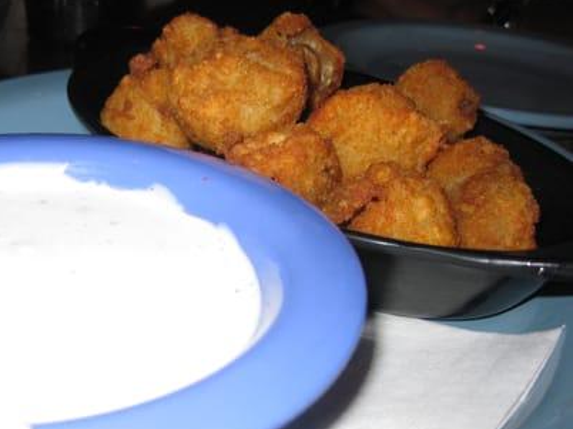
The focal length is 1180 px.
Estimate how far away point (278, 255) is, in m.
0.300
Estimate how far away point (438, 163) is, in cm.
38.9
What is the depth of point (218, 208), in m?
0.323
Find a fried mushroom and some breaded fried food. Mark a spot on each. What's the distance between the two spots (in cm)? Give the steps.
Fried mushroom: at (237, 91), depth: about 36.7 cm
Breaded fried food: at (377, 128), depth: about 37.4 cm
Difference across the image: about 4.6 cm
Depth difference = 37.4 - 36.7 = 0.7 cm
Total distance = sqrt(difference across the image^2 + depth difference^2) = sqrt(4.6^2 + 0.7^2) = 4.7 cm
